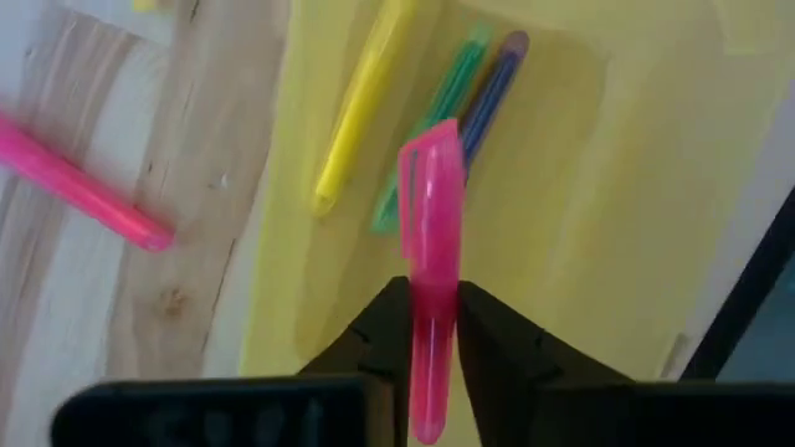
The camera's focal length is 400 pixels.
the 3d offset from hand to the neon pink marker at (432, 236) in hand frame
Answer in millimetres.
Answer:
left by 2, up by 20 and back by 5
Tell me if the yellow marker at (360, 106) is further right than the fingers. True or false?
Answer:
False.
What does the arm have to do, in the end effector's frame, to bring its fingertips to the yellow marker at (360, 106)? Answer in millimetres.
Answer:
left by 25, up by 47 and forward by 60
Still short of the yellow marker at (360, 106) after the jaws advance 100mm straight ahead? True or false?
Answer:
False.
